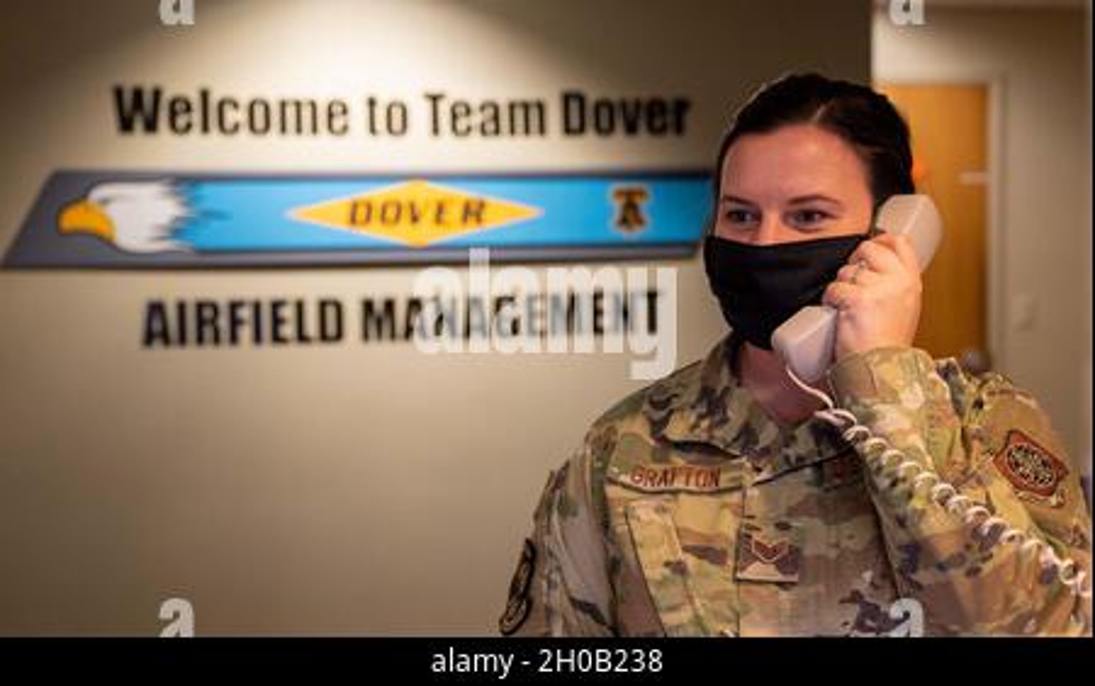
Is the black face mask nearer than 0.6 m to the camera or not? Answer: no
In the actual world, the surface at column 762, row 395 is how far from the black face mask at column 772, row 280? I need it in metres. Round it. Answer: 0.1
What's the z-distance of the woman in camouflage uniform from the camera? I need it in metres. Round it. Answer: 1.4
